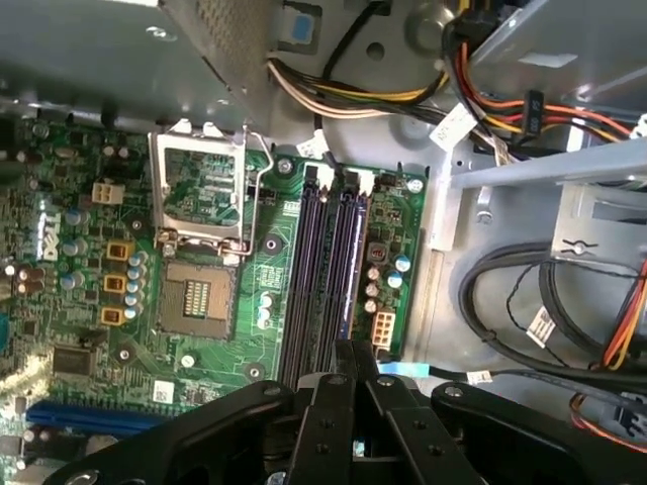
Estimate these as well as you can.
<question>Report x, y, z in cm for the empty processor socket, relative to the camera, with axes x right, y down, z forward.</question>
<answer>(-7.1, 2.8, 22.4)</answer>
